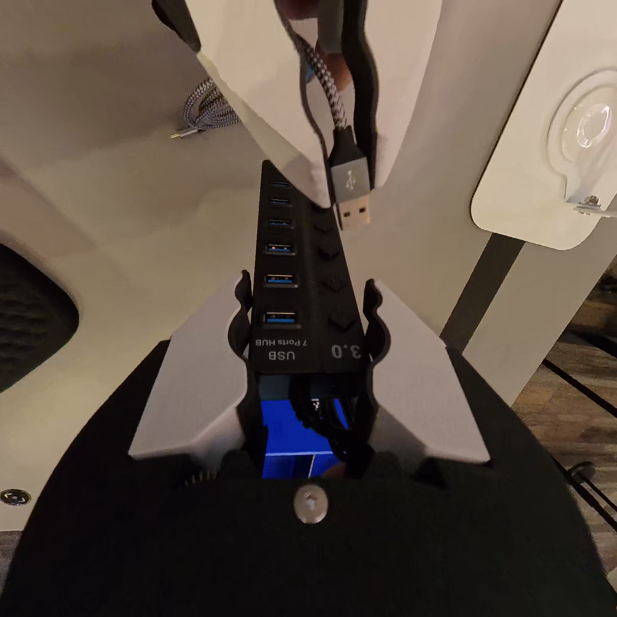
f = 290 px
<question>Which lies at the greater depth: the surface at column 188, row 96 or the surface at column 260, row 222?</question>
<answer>The surface at column 188, row 96.</answer>
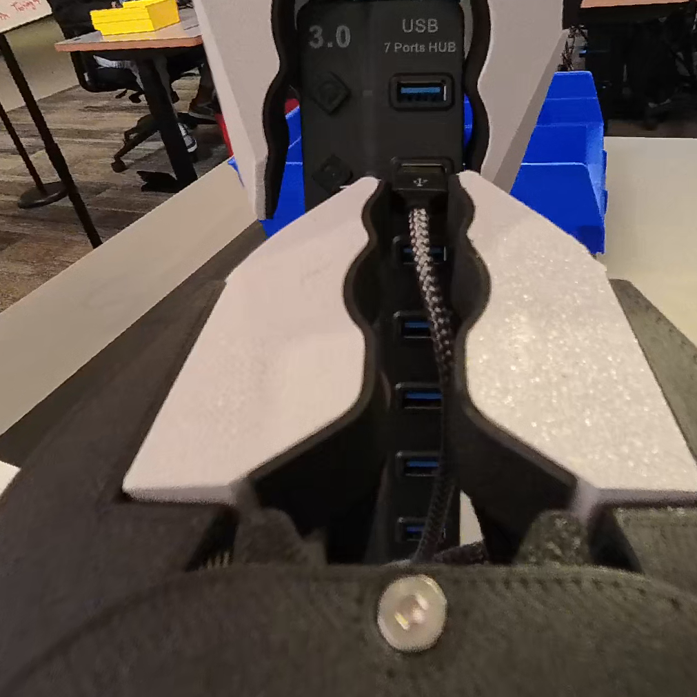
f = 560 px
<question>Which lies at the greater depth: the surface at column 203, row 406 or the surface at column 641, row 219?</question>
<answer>The surface at column 641, row 219.</answer>
